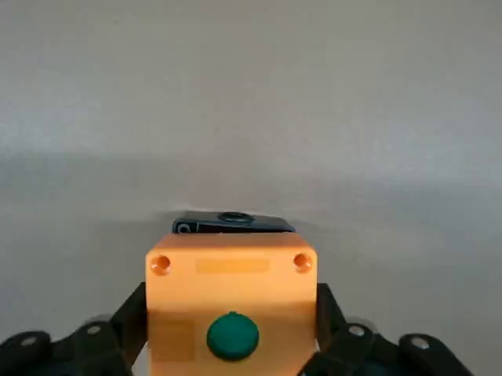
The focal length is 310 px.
How wide must the gripper open to fit around the green button at [232, 334]?
21 millimetres.
camera to the green button at [232, 334] distance pls
(A) 251 millimetres
(B) 126 millimetres
(C) 501 millimetres
(B)
